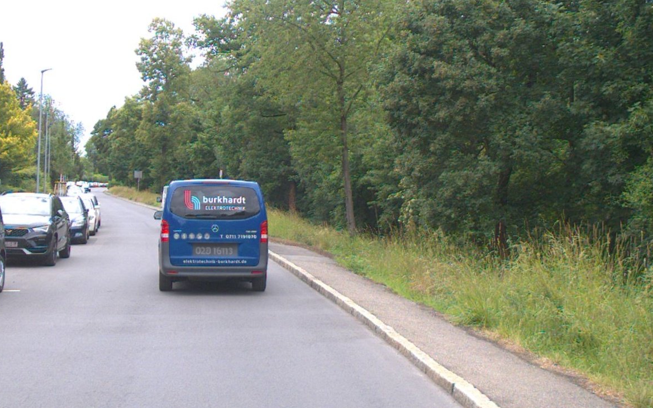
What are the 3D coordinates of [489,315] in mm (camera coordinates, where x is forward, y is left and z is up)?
(11650, -2071, -1353)

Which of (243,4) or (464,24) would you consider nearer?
(464,24)

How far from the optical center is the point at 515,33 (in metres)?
20.3

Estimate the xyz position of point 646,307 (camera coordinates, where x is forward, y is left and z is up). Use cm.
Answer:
(881, -304, -93)

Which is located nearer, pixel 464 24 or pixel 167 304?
pixel 167 304

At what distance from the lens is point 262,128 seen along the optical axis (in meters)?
67.1

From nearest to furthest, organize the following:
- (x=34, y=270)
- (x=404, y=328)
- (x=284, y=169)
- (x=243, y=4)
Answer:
(x=404, y=328) < (x=34, y=270) < (x=243, y=4) < (x=284, y=169)

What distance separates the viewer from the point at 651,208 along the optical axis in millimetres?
17678

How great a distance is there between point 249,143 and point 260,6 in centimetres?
3988

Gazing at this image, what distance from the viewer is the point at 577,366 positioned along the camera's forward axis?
26.4ft

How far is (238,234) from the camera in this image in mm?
14458

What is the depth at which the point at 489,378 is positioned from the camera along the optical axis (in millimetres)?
6834

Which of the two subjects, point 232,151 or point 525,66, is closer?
point 525,66

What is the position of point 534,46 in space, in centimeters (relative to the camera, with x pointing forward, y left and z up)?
(2084, -471, 342)

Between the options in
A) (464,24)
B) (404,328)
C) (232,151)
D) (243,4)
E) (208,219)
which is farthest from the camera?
(232,151)

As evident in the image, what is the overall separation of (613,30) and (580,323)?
1047 centimetres

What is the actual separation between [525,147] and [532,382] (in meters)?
13.8

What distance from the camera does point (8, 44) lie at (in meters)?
70.9

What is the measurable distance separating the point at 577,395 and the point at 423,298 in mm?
7679

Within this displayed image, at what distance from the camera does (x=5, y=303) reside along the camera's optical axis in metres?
11.1

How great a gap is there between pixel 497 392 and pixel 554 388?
76cm

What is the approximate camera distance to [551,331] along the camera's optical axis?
10.8 meters

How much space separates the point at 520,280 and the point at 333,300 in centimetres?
267
